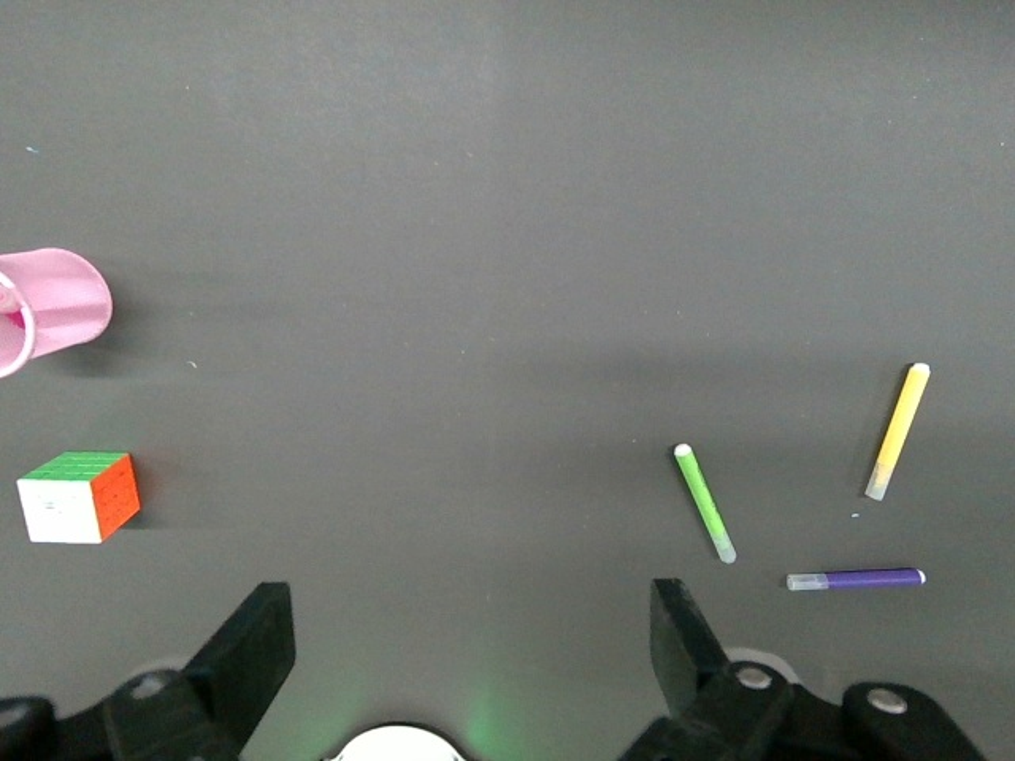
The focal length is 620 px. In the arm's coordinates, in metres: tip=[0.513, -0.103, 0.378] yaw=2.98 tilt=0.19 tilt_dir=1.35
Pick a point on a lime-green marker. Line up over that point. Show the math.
Lime-green marker: pixel (685, 455)
Going straight down, the gripper lands at: (504, 339)
Error right in the image ≈ 0.163 m
Error up in the image ≈ -0.109 m
Image right, in the arm's axes = (cos(yaw), sin(yaw)) = (cos(2.98), sin(2.98)) = (-0.987, 0.161)
Image up, in the arm's axes = (-sin(yaw), cos(yaw)) = (-0.161, -0.987)
Move = error right × image right + error up × image up = 0.163 × (-0.987, 0.161) + (-0.109) × (-0.161, -0.987) = (-0.143, 0.134) m
Goal = tip + move = (0.513, -0.103) + (-0.143, 0.134) = (0.370, 0.031) m
Distance to move = √((-0.143)² + 0.134²) = 0.196 m
Lined up before the move (within 0.02 m)? 0.196 ≥ 0.02, so no
